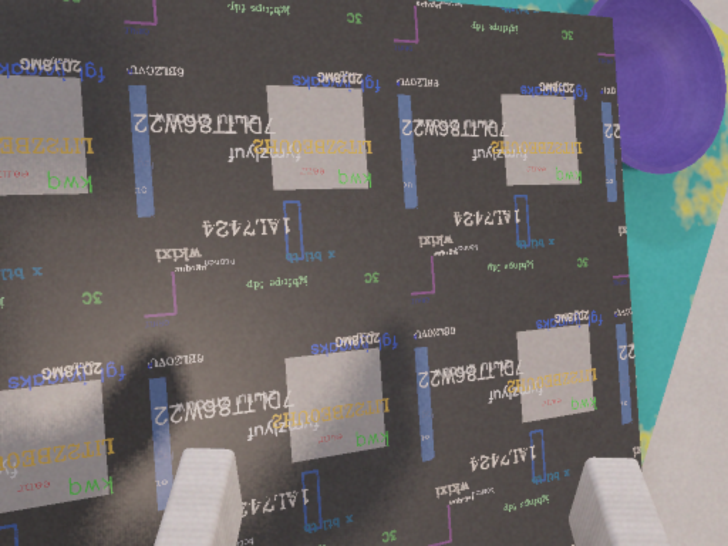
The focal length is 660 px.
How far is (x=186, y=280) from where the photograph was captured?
0.18 meters

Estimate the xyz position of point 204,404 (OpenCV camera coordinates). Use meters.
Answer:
(-0.044, 0.036, 0.183)

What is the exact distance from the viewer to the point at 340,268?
198 mm

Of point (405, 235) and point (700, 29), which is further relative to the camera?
point (700, 29)

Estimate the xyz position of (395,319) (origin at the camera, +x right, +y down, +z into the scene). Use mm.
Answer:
(10, 14, 204)

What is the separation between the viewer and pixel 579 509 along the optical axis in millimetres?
121

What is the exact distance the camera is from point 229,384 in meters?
0.19

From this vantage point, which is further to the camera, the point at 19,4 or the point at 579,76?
the point at 579,76

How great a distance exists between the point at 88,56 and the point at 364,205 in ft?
0.28

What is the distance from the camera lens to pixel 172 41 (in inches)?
7.16

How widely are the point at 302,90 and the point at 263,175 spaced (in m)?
0.03

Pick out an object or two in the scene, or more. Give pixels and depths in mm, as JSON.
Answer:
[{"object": "bowl", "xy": [664, 83], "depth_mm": 318}, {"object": "box", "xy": [310, 268], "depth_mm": 195}]

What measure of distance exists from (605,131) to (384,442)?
13.3 cm

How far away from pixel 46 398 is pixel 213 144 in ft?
0.26

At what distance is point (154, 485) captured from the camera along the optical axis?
0.584 feet

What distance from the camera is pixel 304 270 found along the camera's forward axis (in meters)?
0.19

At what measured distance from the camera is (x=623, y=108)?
12.15 inches

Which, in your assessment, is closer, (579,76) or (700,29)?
(579,76)
